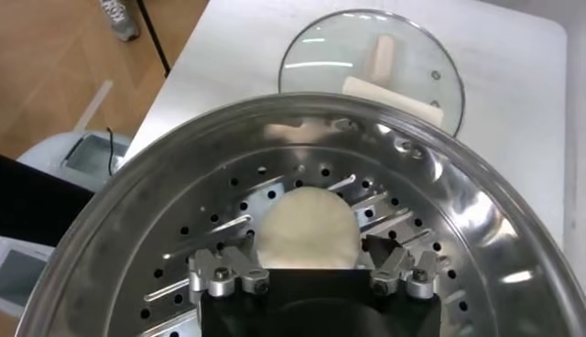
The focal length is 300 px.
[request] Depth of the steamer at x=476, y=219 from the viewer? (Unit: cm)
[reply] 20.9 cm.
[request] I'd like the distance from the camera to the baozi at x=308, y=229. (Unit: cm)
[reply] 20.4 cm.
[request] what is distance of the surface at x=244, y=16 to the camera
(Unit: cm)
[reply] 49.5 cm.
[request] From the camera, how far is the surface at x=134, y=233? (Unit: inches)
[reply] 8.5 in.
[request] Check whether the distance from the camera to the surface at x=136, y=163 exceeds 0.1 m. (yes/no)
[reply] Yes.
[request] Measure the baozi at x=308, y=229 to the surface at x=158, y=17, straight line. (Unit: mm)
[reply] 1591 mm.
